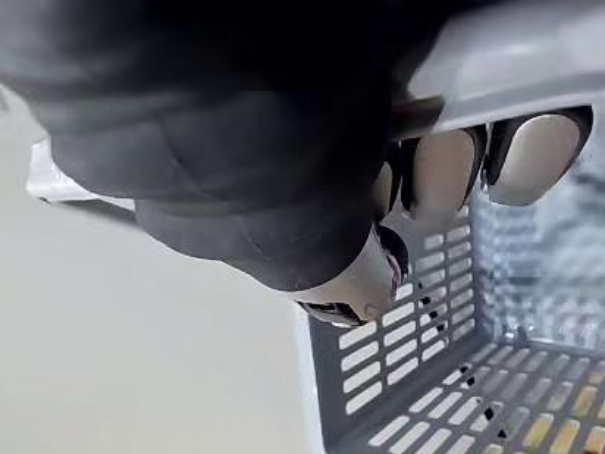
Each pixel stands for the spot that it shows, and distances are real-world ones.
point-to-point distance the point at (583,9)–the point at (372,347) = 27.6 centimetres.
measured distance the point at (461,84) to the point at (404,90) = 0.9 centimetres.
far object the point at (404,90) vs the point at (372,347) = The point at (372,347).
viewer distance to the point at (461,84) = 6.8 centimetres.
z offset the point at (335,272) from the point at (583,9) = 2.5 centimetres.
